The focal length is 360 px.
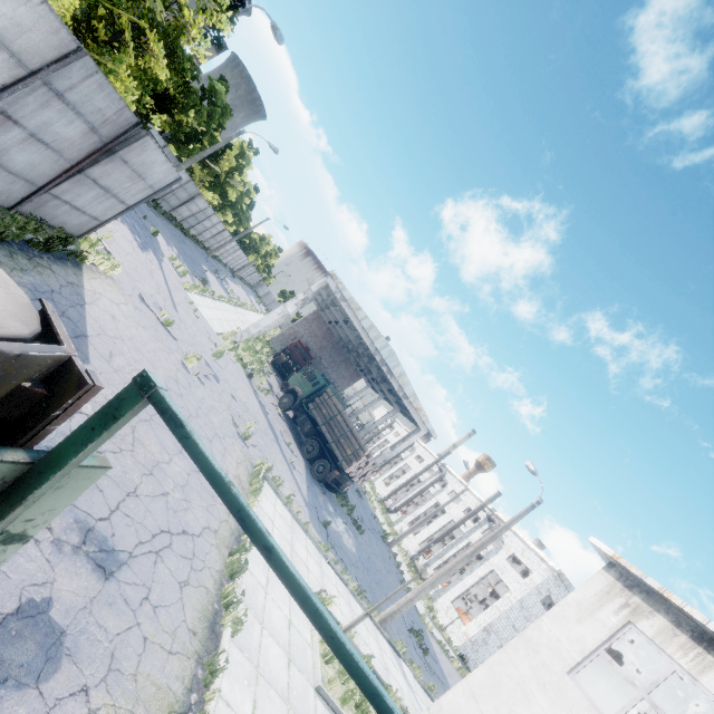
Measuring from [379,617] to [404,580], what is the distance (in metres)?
15.0

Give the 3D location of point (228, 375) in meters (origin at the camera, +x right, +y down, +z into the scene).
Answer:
(-6.41, 0.92, 17.77)

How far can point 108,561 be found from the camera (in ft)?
17.0

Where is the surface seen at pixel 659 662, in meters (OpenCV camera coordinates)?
(9.29, 9.35, 10.95)

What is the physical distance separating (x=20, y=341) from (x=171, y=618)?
5626 millimetres

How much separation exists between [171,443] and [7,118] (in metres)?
7.17

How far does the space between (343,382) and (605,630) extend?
126ft

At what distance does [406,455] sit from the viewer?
6309 cm

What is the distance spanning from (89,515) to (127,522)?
0.73 metres

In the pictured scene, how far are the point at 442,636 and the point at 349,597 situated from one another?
21.4 m

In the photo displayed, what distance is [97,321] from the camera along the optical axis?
9.14 m

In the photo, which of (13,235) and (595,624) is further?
(595,624)

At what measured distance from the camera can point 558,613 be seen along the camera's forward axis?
33.2 feet

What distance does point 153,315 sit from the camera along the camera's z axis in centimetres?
1323

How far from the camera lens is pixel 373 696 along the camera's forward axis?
1364 mm

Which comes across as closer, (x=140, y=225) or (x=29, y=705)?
(x=29, y=705)

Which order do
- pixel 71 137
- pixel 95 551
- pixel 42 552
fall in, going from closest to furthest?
pixel 42 552, pixel 95 551, pixel 71 137

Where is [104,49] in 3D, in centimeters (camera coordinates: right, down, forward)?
(-620, -754, 876)

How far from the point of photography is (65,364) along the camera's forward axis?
84.2 inches

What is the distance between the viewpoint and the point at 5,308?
2018 millimetres

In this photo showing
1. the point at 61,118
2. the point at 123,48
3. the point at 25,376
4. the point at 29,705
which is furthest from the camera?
the point at 123,48

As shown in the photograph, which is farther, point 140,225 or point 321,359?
point 321,359

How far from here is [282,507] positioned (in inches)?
524
